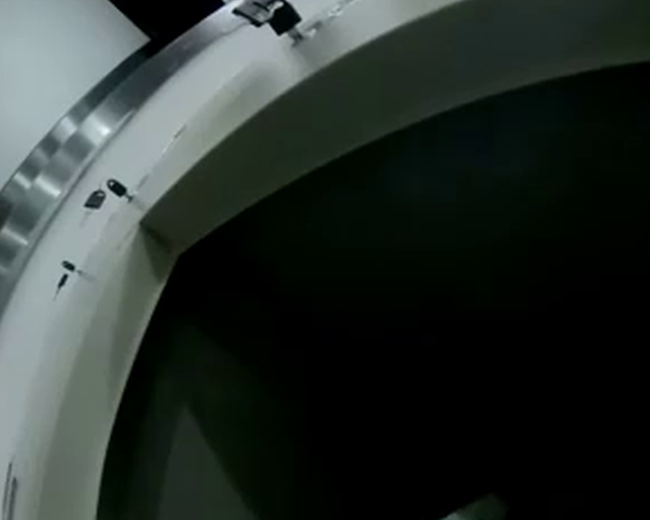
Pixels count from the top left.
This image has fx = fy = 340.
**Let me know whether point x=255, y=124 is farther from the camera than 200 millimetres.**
No

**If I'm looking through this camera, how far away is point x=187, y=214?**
157 millimetres

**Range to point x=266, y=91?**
117 millimetres

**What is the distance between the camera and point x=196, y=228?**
160 millimetres

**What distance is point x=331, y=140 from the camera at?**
111 millimetres

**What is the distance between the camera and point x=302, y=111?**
111 millimetres

